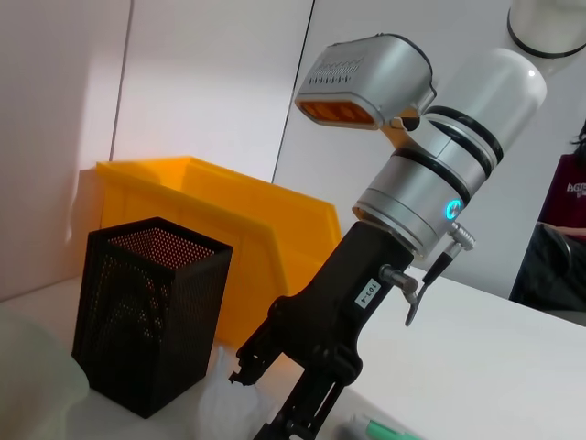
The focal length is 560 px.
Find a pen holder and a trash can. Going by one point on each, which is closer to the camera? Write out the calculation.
Pen holder: at (151, 313), depth ≈ 35.6 cm
Trash can: at (230, 221), depth ≈ 45.2 cm
Comparison: 35.6 < 45.2
Answer: pen holder
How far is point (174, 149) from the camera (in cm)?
63.3
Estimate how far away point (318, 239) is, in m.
0.560
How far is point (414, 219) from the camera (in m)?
0.324
